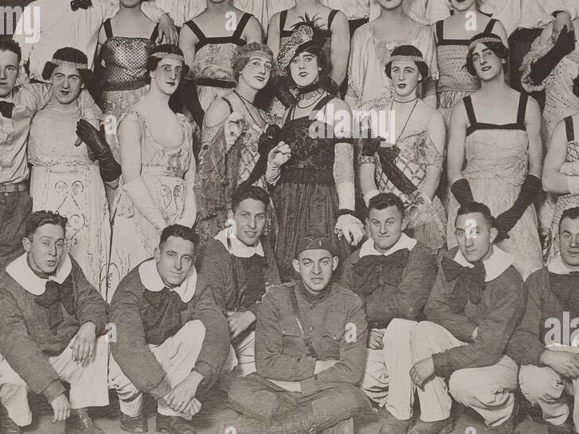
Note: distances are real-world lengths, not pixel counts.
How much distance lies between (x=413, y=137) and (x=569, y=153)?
35.9 inches

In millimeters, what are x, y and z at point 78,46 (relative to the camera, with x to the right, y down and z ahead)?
(-1245, -1007, 8896)

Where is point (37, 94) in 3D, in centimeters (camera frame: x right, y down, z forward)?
(-147, -72, 881)

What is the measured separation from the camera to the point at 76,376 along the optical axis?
338 inches

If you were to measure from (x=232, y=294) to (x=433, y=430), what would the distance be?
1.38 metres

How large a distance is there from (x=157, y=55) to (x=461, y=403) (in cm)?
268

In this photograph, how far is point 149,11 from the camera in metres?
8.96

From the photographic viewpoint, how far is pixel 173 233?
8614 millimetres

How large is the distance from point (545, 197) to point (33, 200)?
297 centimetres

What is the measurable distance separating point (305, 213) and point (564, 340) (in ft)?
5.42

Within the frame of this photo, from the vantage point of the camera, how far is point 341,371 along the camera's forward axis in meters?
8.46

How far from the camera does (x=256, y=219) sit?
8.65 meters

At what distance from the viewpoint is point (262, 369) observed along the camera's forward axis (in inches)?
336

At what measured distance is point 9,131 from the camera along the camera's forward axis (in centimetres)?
878

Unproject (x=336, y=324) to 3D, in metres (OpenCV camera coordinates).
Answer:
(0.26, 0.61, 8.50)

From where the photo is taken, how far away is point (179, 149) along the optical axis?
875 cm

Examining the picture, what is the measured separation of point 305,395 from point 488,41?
2.30 m

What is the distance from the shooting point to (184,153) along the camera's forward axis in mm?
8760
